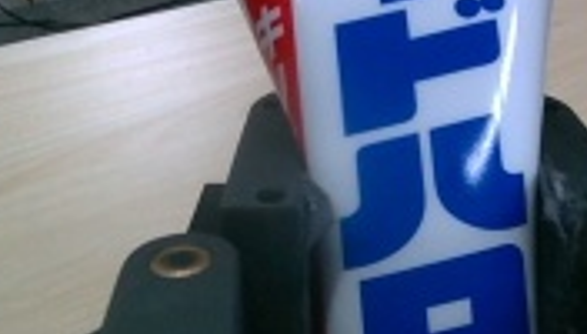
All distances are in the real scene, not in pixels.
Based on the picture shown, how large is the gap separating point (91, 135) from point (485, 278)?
1.092 feet

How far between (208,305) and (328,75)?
1.13 inches

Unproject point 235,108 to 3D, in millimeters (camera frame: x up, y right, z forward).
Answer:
(34, -33, 415)

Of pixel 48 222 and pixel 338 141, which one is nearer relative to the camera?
pixel 338 141

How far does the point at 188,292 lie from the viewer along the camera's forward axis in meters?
0.068

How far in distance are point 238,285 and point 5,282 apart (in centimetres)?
28.0

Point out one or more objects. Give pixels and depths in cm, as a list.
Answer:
- tube (415, 85): 7.9 cm

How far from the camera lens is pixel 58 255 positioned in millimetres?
334

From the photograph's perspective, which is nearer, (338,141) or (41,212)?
(338,141)

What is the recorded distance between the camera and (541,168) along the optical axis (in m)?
0.084

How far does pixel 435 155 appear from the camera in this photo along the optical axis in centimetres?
8.0

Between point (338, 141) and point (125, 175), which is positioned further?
point (125, 175)

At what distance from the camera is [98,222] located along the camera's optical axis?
34.9 centimetres

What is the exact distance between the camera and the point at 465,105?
7.9 centimetres

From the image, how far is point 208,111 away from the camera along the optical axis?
41.0 cm

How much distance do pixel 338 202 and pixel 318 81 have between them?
0.045 feet

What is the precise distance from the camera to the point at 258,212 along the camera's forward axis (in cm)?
7.7

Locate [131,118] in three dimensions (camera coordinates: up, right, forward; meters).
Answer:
(0.027, -0.088, 0.400)
